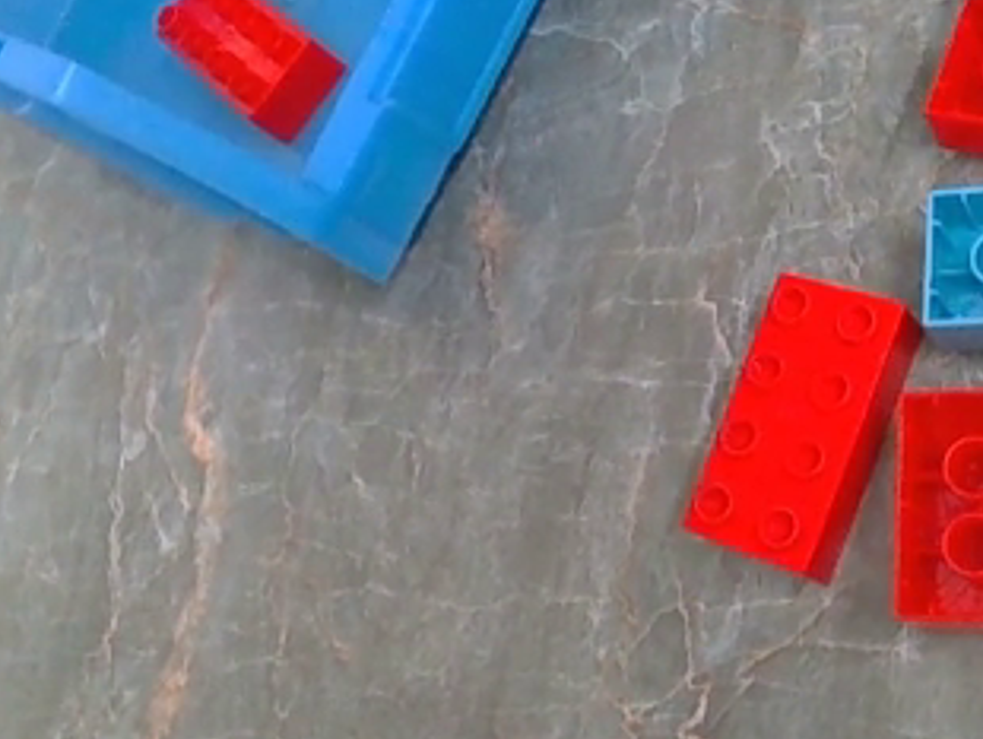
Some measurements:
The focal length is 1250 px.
If the gripper fingers can only open to 0.02 m, is the red lego seen at (x=787, y=470) too wide to fit between them? (Y/N)
Y

Please say which way the red lego seen at (x=787, y=470) must be moved horizontally for it to be centred in this photo.
left

